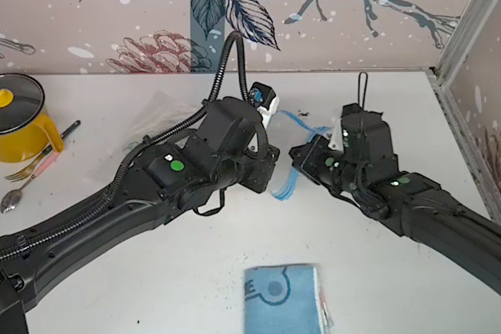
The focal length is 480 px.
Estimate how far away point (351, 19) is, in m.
1.16
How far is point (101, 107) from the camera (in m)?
1.15
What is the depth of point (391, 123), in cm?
113.8
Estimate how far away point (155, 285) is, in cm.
89.3
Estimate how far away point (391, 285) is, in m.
0.89
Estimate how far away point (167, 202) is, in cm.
52.9
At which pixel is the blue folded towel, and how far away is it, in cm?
(287, 310), 84.1 cm
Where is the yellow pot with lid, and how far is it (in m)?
(9, 119), 0.983 m
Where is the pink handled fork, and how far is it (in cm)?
(17, 189), 100.9 cm
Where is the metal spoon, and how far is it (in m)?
(11, 200), 1.010 m
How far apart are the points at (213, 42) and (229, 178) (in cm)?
62.9
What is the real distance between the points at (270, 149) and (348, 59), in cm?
66.5
